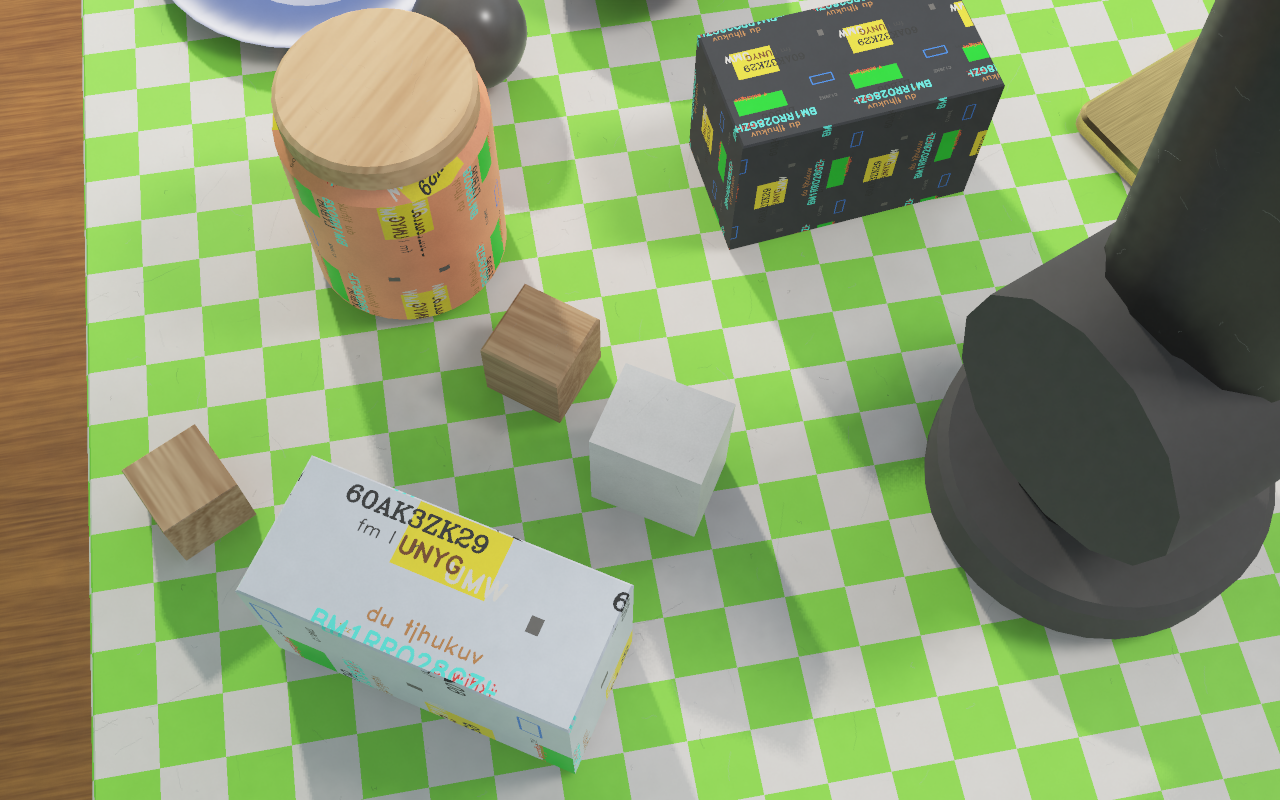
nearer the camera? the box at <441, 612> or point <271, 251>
box at <441, 612>
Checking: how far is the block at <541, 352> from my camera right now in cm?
59.7
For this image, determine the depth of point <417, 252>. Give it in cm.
59.0
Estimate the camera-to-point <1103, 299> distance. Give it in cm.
45.5
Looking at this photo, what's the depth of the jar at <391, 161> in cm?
54.2
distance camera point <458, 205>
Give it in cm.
57.8
